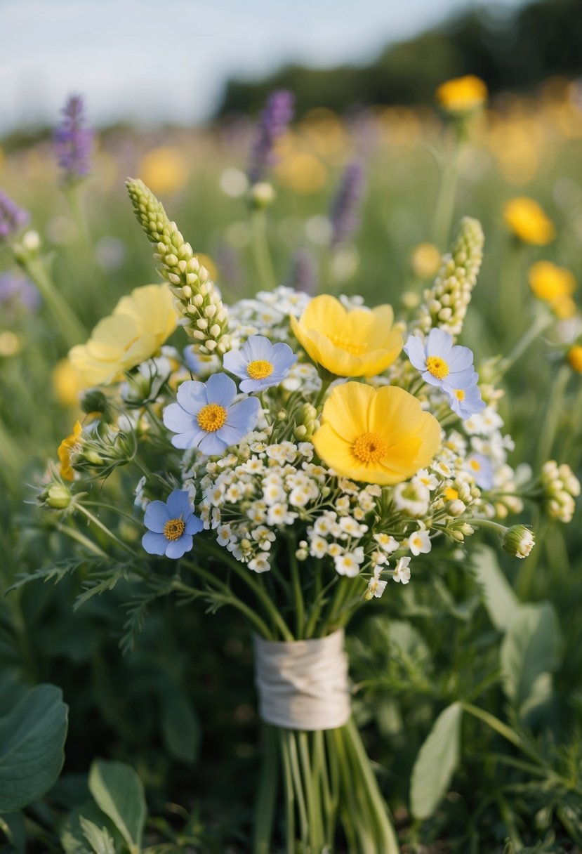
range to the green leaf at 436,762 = 51.8 centimeters
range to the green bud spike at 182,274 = 42.5 centimeters
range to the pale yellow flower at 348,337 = 46.3 centimeters
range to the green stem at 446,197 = 81.5 centimeters
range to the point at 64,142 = 66.3 centimeters
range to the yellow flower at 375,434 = 42.3 centimeters
